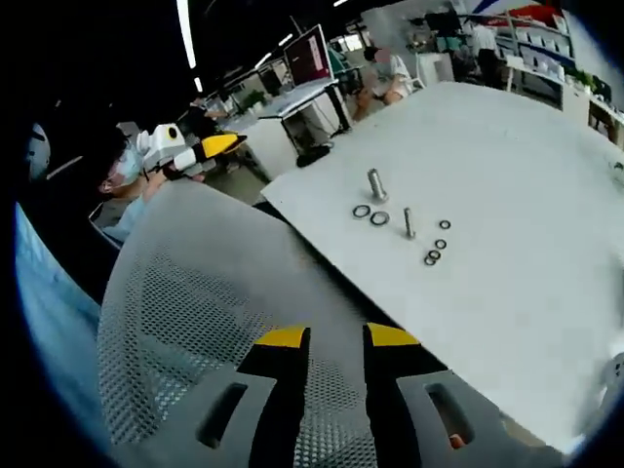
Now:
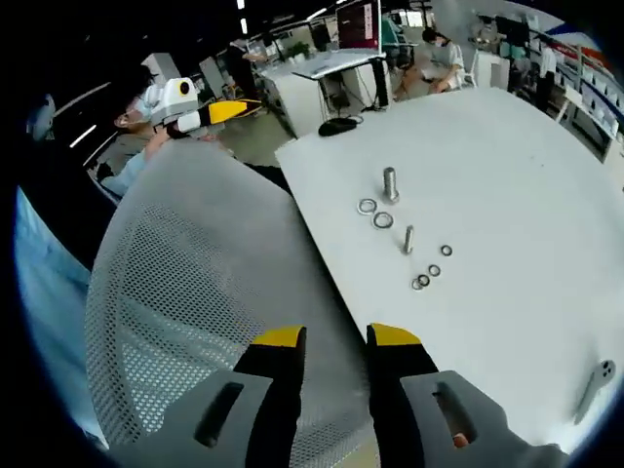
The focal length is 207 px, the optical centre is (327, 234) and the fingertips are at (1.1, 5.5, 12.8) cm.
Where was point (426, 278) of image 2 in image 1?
[436, 253]
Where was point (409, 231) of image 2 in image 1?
[406, 213]
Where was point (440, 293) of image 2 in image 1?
[450, 265]
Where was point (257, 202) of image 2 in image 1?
[258, 229]
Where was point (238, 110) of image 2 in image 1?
[230, 142]
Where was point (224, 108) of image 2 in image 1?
[217, 142]
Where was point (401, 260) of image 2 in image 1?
[406, 245]
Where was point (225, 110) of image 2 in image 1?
[218, 143]
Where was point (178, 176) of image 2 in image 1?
[180, 215]
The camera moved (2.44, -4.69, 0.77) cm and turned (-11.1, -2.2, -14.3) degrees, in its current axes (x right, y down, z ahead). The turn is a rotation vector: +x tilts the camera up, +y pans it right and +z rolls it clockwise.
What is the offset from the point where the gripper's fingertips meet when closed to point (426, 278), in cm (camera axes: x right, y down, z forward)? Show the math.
In image 1: (436, 253)
Lens distortion: small
Without the rotation = (436, 253) rotated by (11.1, 2.2, 14.3) degrees = (442, 241)
Disparity in y = 241 - 278 = -37 px
Pixels from centre = 241 - 234 = 7 px
Depth = (focal length × move down - pixels from centre × move ahead) / disparity = (207 × (-4.69) - 7 × 0.77) / (-37) = (-970.83 - 5.39) / (-37) = -976.22 / (-37) = 26.4 cm
Right of the camera ≈ 14.0 cm
Down from the camera ≈ 6.3 cm
From the fingertips = (right, down, depth) - fingertips = (14.0, 6.3, 26.4) - (1.1, 5.5, 12.8) = (12.9, 0.8, 13.6) cm
Would the fingertips close on that exact spot? no
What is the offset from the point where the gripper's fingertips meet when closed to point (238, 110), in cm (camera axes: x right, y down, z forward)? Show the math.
In image 1: (230, 142)
Lens distortion: large, but it mostly cancels out here
Without the rotation = (230, 142) rotated by (11.1, 2.2, 14.3) degrees = (262, 67)
Disparity in y = 67 - 110 = -43 px
Pixels from centre = 67 - 234 = -167 px
Depth = (focal length × move down - pixels from centre × move ahead) / disparity = (207 × (-4.69) - (-167) × 0.77) / (-43) = (-970.83 - (-128.59)) / (-43) = -842.24 / (-43) = 19.6 cm
Right of the camera ≈ -10.6 cm
Down from the camera ≈ -14.6 cm
From the fingertips = (right, down, depth) - fingertips = (-10.6, -14.6, 19.6) - (1.1, 5.5, 12.8) = (-11.7, -20.1, 6.8) cm
Would the fingertips close on that exact spot? no
